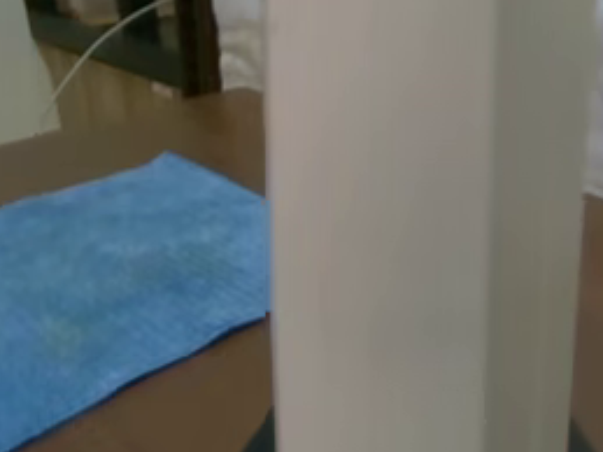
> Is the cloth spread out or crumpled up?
Spread out flat
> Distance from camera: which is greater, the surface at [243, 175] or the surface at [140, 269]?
surface at [243, 175]
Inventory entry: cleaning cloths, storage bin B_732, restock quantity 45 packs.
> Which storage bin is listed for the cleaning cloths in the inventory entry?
B_732
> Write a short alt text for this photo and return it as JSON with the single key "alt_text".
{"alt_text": "A tall pale object stands close to the camera, with a blue cloth on a brown surface behind it."}
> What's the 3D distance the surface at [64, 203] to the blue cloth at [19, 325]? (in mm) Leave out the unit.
188
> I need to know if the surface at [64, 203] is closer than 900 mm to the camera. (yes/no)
yes
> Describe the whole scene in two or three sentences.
A pale, upright object with flat sides fills much of the foreground and runs out of the frame at the top and bottom. To its left, a blue cloth lies on a brown surface. The background is blurry, with a dark frame-like structure and a thin white cord at the upper left.
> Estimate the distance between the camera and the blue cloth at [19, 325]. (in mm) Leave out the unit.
481
